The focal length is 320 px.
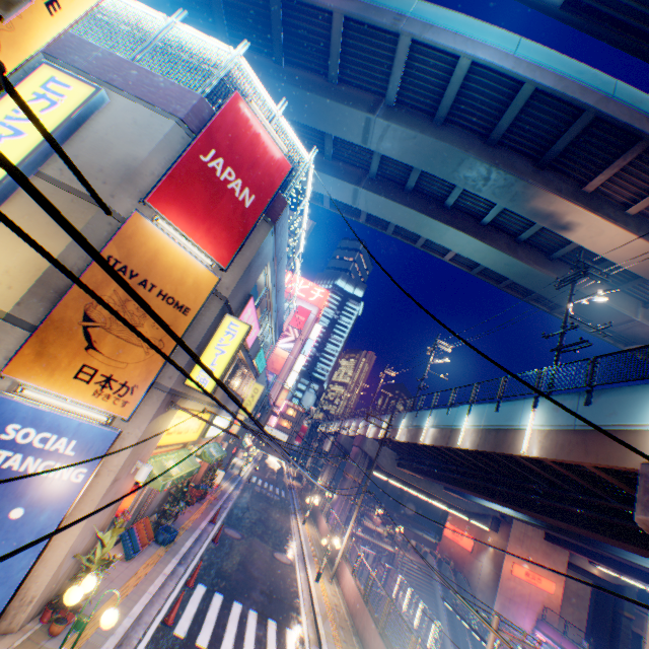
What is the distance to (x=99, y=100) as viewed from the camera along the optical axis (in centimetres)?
800

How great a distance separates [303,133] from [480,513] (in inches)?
1593

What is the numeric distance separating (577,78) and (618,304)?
15557 millimetres

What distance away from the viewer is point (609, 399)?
10.6m

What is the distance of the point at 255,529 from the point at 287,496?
17.1 m

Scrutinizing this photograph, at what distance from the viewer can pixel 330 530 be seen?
24.5 metres

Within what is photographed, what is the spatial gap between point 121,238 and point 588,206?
72.7 feet

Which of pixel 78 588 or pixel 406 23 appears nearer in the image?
pixel 78 588

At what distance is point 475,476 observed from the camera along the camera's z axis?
20969 millimetres

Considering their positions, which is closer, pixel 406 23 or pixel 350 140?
pixel 406 23

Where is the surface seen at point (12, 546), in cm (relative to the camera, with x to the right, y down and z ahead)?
(-640, 454, 666)

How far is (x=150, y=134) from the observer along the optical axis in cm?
811

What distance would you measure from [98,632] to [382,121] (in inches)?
915

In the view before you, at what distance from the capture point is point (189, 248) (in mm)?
8719

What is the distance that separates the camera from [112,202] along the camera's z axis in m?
7.48

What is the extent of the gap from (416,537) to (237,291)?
54558 mm

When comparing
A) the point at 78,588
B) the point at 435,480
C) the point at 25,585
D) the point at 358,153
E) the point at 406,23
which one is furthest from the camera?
the point at 435,480

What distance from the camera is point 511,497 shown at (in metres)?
17.3

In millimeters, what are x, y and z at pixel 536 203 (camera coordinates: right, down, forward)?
(12061, -6879, 18422)

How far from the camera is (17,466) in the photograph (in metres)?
6.59

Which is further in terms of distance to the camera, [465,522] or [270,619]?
[465,522]

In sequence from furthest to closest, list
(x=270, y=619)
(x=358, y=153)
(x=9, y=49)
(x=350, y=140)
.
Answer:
1. (x=358, y=153)
2. (x=350, y=140)
3. (x=270, y=619)
4. (x=9, y=49)

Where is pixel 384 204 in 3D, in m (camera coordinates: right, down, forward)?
(4.38, -8.73, 23.56)
